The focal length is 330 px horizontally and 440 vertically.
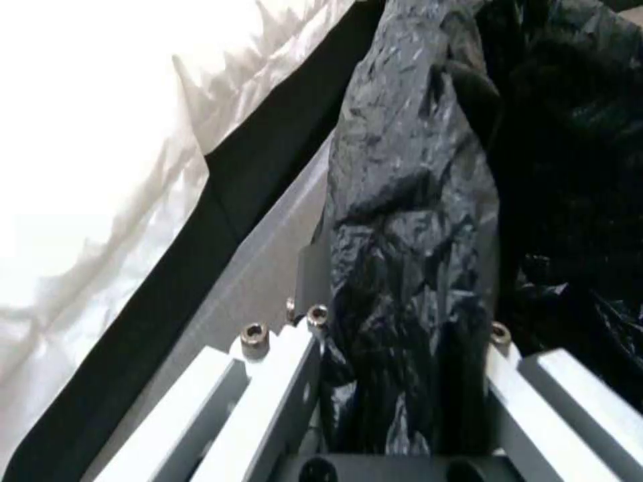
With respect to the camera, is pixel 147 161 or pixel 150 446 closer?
pixel 150 446

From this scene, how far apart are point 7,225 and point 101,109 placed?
0.335 feet

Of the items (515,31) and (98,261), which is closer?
(515,31)

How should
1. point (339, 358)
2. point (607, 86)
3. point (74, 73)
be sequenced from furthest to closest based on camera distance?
point (74, 73), point (607, 86), point (339, 358)

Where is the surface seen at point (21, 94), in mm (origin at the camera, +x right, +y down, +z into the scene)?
(-234, -85, 250)

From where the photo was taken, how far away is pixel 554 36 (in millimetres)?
150

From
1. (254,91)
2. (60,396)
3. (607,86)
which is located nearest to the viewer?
(607,86)

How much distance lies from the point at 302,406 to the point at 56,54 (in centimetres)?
32.1

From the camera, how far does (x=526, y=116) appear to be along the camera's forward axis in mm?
171

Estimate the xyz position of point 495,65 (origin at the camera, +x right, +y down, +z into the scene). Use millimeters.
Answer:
(88, -66, 162)

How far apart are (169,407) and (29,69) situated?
0.298 m

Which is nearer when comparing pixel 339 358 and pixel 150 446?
pixel 150 446

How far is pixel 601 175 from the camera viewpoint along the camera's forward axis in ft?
0.551

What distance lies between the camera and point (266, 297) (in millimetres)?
545

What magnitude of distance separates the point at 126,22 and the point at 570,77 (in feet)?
1.189

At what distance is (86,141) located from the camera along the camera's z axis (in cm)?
28.5

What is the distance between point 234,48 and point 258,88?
0.074m

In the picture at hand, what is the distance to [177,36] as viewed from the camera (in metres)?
0.358

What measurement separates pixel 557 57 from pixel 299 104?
49.9 cm

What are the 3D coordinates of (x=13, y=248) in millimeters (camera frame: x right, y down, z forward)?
(-239, 6, 250)

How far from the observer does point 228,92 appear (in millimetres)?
436

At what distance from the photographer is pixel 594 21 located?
14.2 cm

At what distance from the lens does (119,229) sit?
0.316 meters
